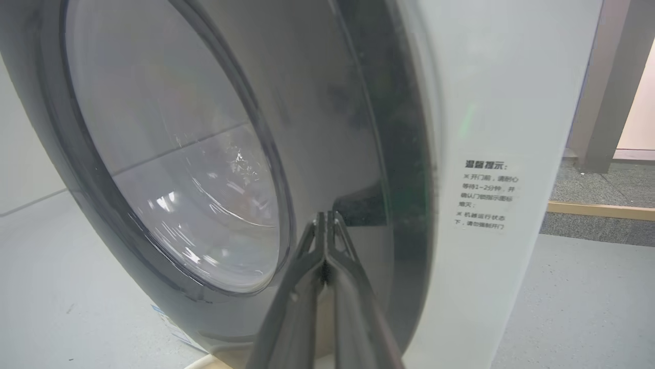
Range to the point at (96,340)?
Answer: About 0.670 m
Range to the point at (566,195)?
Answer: About 0.727 m
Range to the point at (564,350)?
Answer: About 0.470 m
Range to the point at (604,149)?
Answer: About 0.748 m
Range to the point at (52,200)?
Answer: About 1.538 m
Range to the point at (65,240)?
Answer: About 1.258 m
